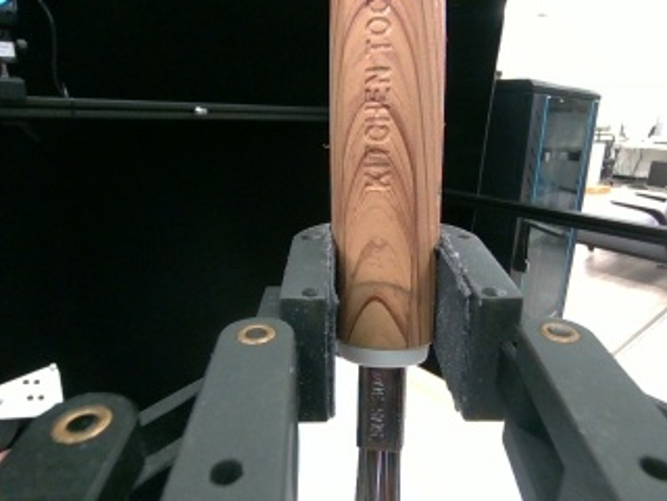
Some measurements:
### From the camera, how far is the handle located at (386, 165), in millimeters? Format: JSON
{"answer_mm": 90}

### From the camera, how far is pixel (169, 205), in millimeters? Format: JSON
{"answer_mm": 1185}

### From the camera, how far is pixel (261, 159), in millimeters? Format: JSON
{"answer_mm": 1307}

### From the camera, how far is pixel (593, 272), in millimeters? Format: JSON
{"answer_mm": 3201}

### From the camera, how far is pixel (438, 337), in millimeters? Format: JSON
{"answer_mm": 94}

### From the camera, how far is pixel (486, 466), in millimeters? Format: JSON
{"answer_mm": 474}

